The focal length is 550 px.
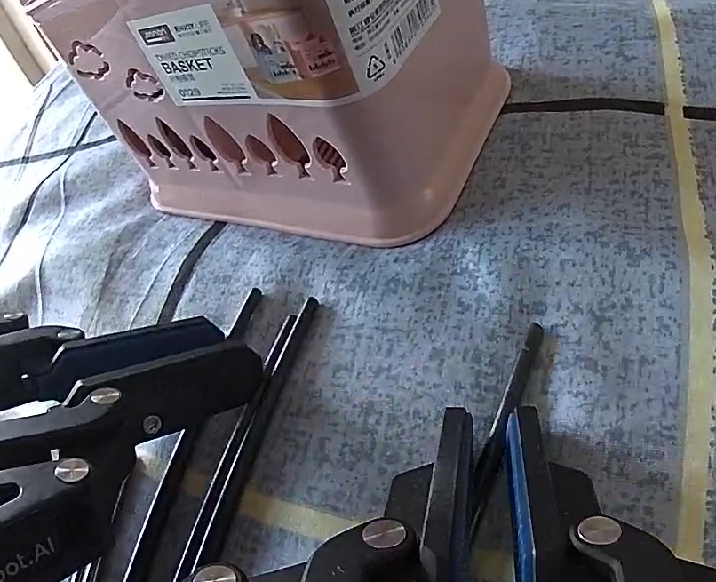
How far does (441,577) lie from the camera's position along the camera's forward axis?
7.2cm

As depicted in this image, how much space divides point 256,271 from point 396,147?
6.5 cm

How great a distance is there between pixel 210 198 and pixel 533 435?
152mm

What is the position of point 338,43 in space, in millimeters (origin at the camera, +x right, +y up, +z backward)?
(-7, 57, -118)

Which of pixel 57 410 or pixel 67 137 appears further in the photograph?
pixel 67 137

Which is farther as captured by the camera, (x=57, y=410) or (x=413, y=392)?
(x=413, y=392)

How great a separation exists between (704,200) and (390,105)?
0.311 feet

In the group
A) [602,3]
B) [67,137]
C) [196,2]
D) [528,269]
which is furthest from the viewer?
[67,137]

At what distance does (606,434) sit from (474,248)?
2.60 inches

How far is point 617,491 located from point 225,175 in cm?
15.8

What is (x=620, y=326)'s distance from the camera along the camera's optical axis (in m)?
0.124

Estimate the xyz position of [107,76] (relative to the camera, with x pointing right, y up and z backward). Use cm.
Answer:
(-9.2, 7.3, -16.8)

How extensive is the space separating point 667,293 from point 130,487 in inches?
6.48

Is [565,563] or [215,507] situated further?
[215,507]

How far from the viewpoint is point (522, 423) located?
107 mm

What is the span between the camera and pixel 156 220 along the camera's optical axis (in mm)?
224

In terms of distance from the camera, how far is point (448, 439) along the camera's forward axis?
4.17 inches

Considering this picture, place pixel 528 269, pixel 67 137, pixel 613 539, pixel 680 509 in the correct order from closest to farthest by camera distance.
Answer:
pixel 613 539 < pixel 680 509 < pixel 528 269 < pixel 67 137

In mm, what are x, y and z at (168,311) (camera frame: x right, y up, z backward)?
(-68, -7, -188)

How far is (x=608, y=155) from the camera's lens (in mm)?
157

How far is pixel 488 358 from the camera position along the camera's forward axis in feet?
0.438

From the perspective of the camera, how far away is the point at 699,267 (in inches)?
4.85

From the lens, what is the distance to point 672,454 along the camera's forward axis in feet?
0.334
